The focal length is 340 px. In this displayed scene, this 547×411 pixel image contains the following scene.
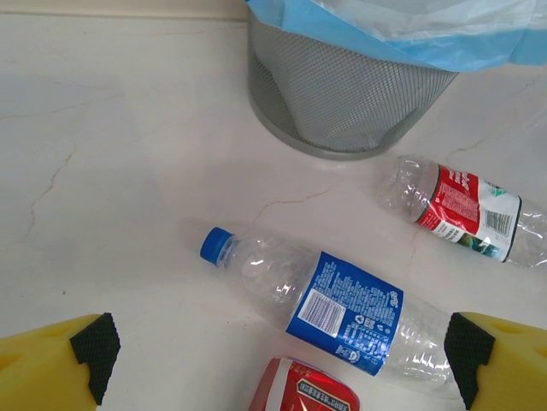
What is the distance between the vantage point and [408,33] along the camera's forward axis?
0.212 metres

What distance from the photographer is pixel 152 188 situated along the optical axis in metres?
0.335

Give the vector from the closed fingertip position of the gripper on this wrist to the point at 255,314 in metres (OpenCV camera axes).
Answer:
(-0.018, 0.060, 0.198)

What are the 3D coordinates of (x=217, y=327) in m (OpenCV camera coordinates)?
(-0.048, 0.103, 0.282)

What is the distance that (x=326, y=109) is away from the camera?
12.53 inches

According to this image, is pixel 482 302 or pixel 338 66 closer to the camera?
pixel 338 66

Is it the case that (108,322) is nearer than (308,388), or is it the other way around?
(108,322)

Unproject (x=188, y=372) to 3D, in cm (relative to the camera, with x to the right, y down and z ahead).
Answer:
(-6.8, 13.2, 26.4)

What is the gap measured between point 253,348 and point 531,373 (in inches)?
9.45

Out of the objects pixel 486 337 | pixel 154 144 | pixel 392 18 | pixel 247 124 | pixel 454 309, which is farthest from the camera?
pixel 247 124

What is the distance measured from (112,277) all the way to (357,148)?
0.906 feet

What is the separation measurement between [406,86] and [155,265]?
264 millimetres

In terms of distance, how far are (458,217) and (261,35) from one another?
9.99 inches

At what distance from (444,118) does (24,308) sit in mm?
494

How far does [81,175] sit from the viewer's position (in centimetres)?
33.3

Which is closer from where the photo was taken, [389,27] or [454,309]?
[389,27]

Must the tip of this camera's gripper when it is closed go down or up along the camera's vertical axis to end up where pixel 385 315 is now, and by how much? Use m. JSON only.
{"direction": "down", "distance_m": 0.050}

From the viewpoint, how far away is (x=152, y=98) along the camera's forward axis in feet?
1.273

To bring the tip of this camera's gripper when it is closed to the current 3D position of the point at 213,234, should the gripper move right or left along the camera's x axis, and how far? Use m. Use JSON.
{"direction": "left", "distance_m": 0.052}

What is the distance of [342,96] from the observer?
29.9 cm

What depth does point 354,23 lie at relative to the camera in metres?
0.213

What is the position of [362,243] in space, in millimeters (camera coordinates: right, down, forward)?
(88, 38, 335)

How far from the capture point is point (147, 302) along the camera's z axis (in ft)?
0.934

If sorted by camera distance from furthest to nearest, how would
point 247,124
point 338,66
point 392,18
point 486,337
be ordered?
point 247,124 > point 338,66 > point 392,18 > point 486,337

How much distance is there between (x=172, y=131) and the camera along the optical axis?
14.57 inches

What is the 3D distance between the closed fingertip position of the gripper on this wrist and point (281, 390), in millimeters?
144

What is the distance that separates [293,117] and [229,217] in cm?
12.2
